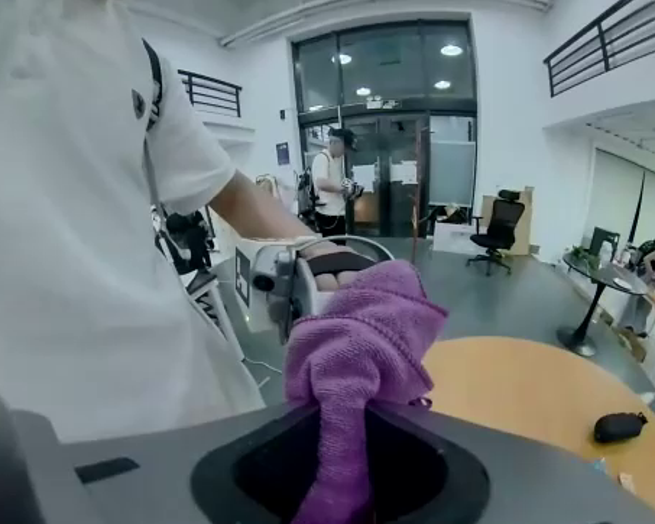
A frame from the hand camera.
<question>i need the depth for the spot at (292,138)
Give it in cm. Format: JSON</question>
<answer>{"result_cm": 418}</answer>
<question>How far back from the lens is the spot at (467,232), in cm? Format: JSON</question>
<answer>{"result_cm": 321}</answer>
<question>Please tell me the depth of the spot at (502,214) as seen from the camera. Give it in cm. Format: JSON</question>
<answer>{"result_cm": 256}</answer>
<question>Based on this photo, what's the distance between the spot at (502,214) and the spot at (511,174), in cm? Format: JSON</question>
<answer>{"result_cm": 118}</answer>
<question>What's the camera's distance to the spot at (440,264), in cm? Format: JSON</question>
<answer>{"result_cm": 300}</answer>
<question>So how far away from us is the spot at (511,174) in this picture, in cm? Format: JSON</question>
<answer>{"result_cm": 299}</answer>
